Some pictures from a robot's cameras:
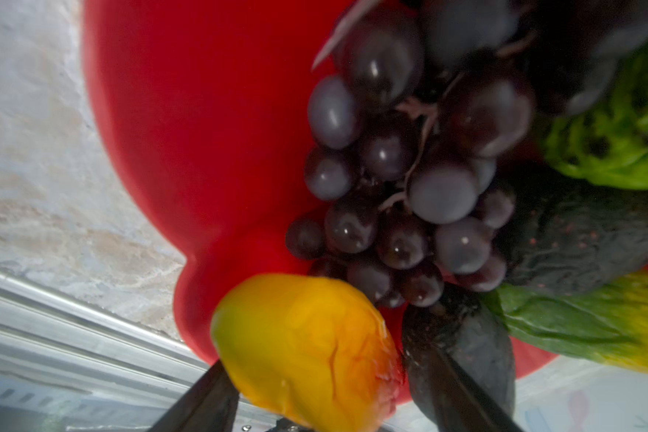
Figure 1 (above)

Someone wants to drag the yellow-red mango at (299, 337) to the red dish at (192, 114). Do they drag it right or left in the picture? left
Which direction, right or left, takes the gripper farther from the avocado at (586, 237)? left
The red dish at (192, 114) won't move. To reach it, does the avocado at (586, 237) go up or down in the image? up
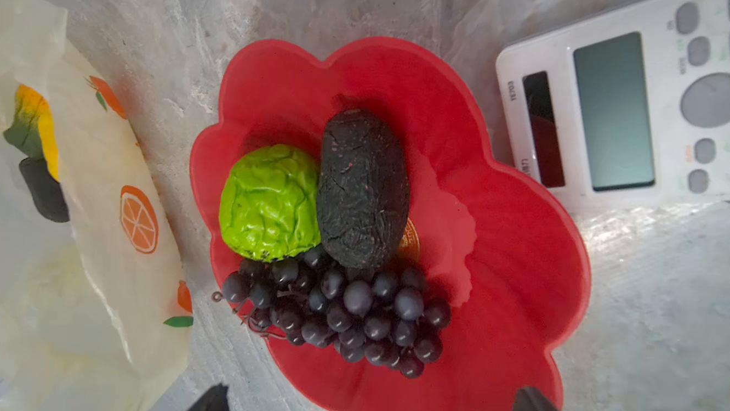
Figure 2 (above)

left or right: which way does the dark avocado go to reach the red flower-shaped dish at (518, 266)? right
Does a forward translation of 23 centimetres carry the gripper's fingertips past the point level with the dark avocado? Yes.
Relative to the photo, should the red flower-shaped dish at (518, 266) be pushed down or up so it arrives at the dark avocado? up
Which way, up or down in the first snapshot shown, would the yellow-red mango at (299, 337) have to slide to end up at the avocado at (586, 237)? up
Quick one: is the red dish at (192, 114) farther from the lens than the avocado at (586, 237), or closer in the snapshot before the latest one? closer
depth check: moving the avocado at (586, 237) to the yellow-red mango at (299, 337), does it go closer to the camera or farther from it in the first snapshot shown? closer
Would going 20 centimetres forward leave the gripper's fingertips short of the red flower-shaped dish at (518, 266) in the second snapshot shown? No.
